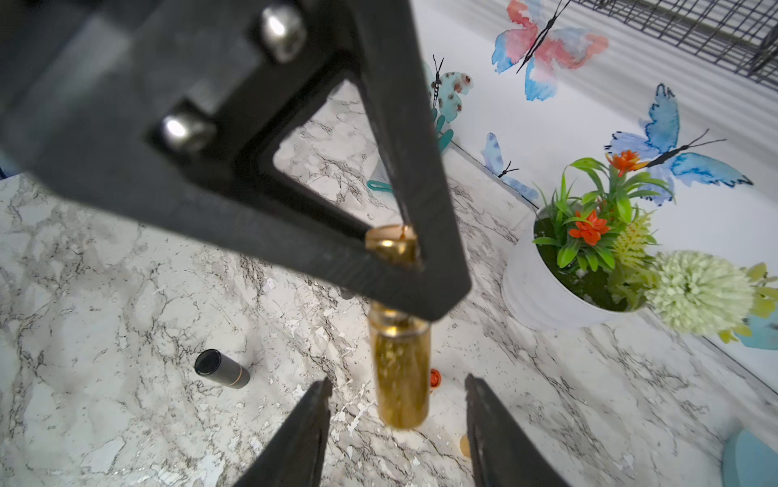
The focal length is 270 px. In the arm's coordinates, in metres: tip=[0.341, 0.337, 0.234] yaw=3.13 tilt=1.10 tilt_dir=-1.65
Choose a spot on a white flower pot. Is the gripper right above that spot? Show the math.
White flower pot: pixel (541, 303)
Spot straight below the gripper: (362, 435)
Error right in the image ≈ 0.177 m
Error up in the image ≈ 0.108 m
Image right, in the arm's axes = (cos(yaw), sin(yaw)) = (cos(3.13), sin(3.13)) = (-1.000, 0.012)
Image up, in the arm's axes = (-sin(yaw), cos(yaw)) = (-0.012, -1.000)
Move = error right · image right + error up · image up = 0.177 · (-1.000, 0.012) + 0.108 · (-0.012, -1.000) = (-0.178, -0.106) m
New position = tip + move = (0.341, 0.337) + (-0.178, -0.106) = (0.163, 0.231) m
Distance to move = √((-0.178)² + (-0.106)²) = 0.207 m
Lined up (within 0.02 m)? 0.207 ≥ 0.02, so no
